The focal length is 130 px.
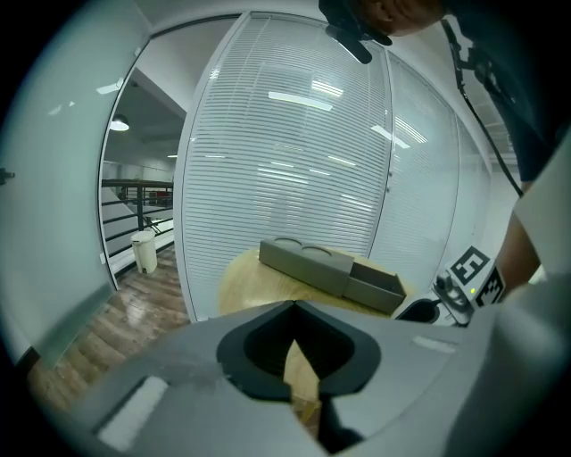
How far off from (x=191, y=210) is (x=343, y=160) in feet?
2.674

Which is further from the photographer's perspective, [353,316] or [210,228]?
[210,228]

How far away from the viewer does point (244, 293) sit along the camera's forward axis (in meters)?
0.249

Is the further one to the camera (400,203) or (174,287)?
(174,287)

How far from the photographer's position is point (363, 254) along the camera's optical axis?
771 millimetres

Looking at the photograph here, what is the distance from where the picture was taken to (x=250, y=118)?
0.527m

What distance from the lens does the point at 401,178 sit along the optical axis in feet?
2.227

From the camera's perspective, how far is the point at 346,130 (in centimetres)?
58.8

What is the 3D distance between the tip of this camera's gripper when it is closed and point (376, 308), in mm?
245

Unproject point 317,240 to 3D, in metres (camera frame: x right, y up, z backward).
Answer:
(0.157, -0.063, -0.707)

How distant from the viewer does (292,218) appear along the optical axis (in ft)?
2.181

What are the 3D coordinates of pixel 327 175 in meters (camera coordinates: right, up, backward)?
(0.202, 0.269, -0.636)

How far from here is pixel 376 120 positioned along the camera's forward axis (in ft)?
1.916

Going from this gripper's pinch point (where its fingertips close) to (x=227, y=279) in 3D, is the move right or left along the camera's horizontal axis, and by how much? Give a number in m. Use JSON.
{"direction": "left", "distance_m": 0.143}

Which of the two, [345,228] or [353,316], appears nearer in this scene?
[353,316]

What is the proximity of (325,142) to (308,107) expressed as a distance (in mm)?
206

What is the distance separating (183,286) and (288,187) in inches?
32.22

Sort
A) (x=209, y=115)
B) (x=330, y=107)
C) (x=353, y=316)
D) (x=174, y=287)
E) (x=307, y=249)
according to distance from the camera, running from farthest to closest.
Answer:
1. (x=174, y=287)
2. (x=330, y=107)
3. (x=209, y=115)
4. (x=307, y=249)
5. (x=353, y=316)

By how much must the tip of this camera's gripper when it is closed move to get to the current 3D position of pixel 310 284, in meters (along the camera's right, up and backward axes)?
(0.043, -0.074, -0.184)

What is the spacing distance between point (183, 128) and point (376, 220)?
1182mm

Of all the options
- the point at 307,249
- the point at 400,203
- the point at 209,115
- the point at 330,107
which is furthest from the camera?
the point at 400,203

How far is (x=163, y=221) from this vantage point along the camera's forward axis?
1.802 meters

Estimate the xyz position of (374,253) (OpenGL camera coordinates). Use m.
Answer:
(0.560, -0.163, -0.779)

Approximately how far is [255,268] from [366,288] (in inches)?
10.34

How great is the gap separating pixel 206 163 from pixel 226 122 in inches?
8.78

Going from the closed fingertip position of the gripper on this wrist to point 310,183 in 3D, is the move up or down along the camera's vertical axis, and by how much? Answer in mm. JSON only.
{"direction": "up", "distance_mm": 277}

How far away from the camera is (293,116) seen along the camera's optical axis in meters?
0.548
